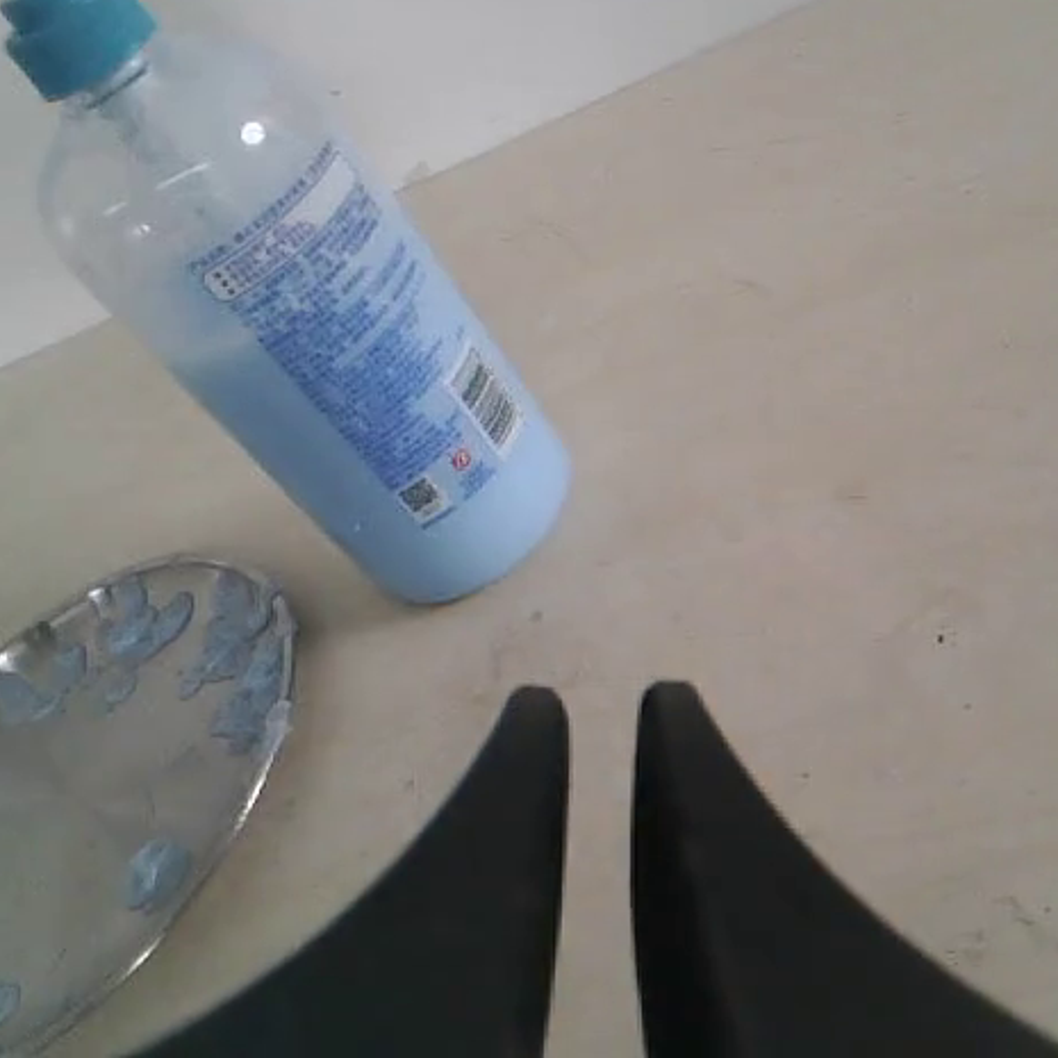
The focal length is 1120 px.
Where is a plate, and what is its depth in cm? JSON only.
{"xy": [44, 763], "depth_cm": 43.8}
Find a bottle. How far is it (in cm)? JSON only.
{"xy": [351, 376], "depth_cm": 33.0}
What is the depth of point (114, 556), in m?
0.529
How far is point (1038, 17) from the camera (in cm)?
48.6
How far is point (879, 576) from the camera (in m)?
0.321
